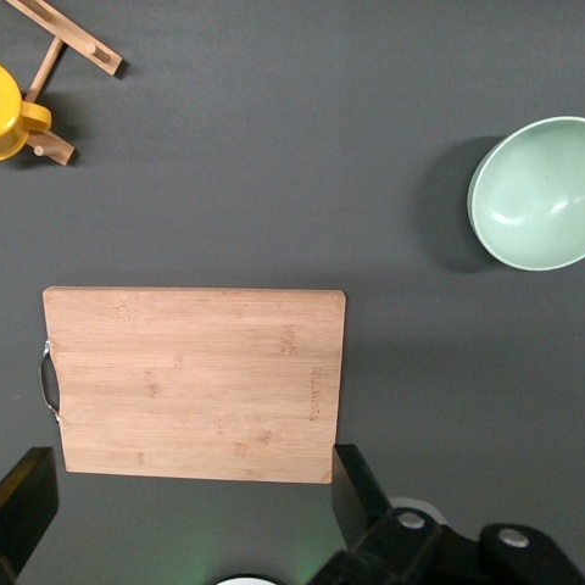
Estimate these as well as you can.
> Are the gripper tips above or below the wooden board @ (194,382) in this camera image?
The gripper tips appear below the wooden board @ (194,382) in the camera image.
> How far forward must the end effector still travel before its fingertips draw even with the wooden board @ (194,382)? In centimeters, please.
About 36.9 centimeters along the axis.
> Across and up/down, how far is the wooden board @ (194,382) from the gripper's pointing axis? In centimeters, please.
Move 2.6 centimeters left and 6.7 centimeters down.
